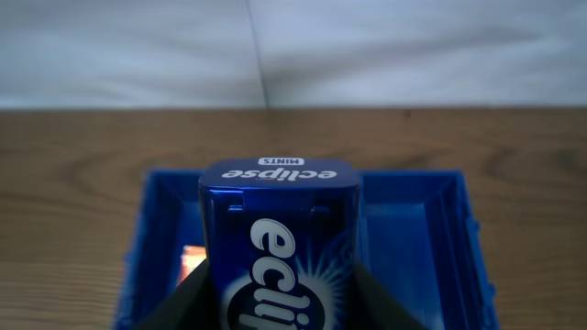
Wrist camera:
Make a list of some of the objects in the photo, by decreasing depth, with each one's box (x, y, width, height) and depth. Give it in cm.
blue plastic bin: [114, 170, 385, 160], 33.5 cm
orange and white package: [178, 246, 28, 38], 28.9 cm

